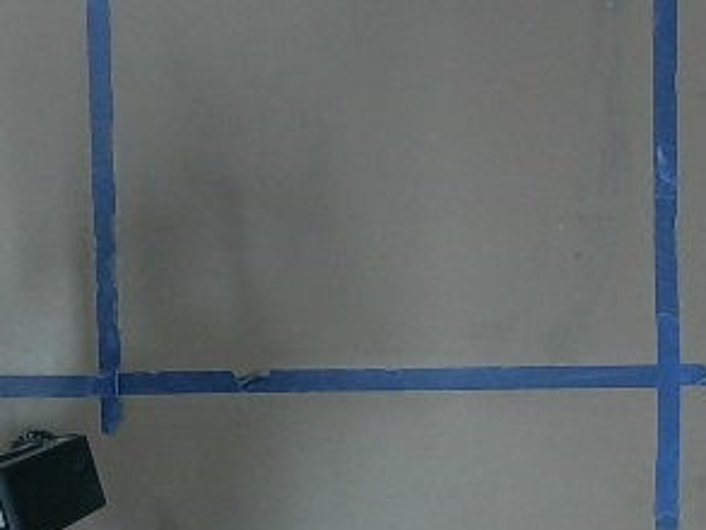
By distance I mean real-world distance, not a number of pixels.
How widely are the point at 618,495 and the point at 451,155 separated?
0.542 ft

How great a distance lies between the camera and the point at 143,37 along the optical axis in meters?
0.505

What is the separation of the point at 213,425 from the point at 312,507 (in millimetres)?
57

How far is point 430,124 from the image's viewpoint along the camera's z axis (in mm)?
487

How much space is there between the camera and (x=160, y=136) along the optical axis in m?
0.504

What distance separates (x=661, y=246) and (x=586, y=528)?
128 mm

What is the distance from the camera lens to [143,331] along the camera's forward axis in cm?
50.4

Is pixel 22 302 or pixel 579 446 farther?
pixel 22 302

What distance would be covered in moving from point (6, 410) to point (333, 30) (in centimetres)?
22.2

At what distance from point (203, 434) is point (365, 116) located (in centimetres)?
15.7

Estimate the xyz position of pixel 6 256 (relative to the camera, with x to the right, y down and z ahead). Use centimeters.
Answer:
(-15.1, -0.3, 51.3)

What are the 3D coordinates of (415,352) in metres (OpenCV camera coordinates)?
(0.027, 0.038, 0.487)

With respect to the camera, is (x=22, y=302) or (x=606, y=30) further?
(x=22, y=302)

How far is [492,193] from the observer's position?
19.03 inches

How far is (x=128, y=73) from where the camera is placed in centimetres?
50.6

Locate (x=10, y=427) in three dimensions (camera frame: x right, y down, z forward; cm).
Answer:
(-15.2, 7.3, 51.2)

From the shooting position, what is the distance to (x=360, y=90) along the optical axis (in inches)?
19.36

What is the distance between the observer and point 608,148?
477mm

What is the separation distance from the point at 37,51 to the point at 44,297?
0.106 metres

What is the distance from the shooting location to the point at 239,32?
0.499 m
